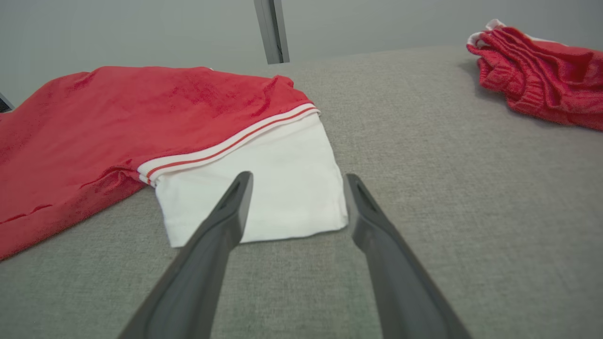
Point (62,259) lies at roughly 14.5 cm from the camera.
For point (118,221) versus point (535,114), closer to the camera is point (118,221).
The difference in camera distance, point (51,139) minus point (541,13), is -26.8 cm.
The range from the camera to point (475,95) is 22.2 cm.
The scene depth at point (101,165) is 19.8 cm.
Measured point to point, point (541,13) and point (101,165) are 89.4 cm apart.
